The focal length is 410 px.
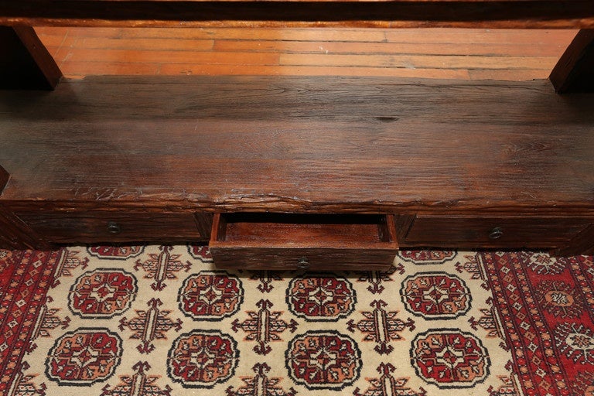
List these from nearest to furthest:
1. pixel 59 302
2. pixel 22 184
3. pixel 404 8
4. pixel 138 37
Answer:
pixel 404 8 → pixel 22 184 → pixel 59 302 → pixel 138 37

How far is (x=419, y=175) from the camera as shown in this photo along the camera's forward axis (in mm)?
1164

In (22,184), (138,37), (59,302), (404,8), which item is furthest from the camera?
(138,37)

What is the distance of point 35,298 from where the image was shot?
4.53 ft

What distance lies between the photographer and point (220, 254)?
3.76 feet

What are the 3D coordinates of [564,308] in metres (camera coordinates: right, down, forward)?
(0.90, 0.37, 1.37)

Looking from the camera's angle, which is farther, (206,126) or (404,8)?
(206,126)

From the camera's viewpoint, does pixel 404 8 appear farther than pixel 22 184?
No

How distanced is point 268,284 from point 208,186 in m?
0.46

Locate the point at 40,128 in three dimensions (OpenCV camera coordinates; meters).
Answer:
(-0.81, -0.22, 1.29)

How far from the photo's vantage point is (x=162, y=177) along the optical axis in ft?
3.83

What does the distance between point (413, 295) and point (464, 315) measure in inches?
6.9

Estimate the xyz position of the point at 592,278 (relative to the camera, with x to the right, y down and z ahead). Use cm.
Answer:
(103, 28, 142)

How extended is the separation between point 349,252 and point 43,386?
1.01 m

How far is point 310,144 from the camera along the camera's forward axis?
124 cm

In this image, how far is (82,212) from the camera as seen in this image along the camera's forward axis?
1.19 metres

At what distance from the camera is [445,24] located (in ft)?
2.81

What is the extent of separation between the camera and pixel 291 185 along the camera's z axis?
1146 mm

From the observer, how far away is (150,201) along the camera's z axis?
1.13m

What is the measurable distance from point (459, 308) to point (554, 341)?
0.30 m

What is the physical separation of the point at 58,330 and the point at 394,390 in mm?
1092

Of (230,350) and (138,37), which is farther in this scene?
(138,37)

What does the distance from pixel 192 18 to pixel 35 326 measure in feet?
3.71
